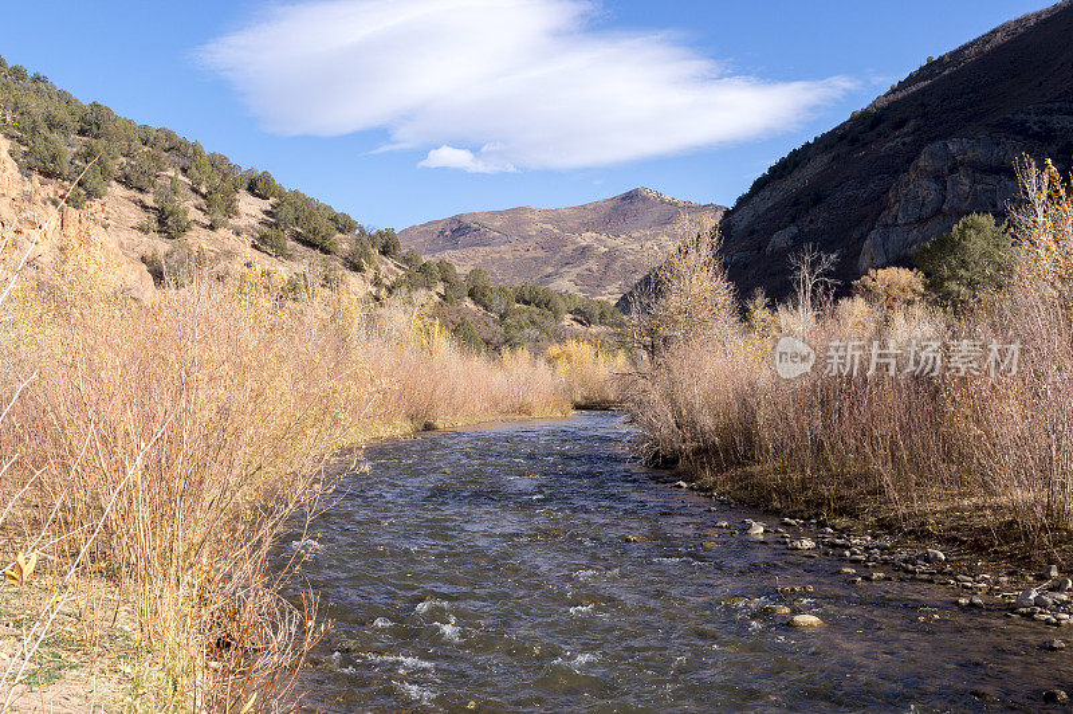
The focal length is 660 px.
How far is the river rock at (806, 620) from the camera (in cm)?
618.4
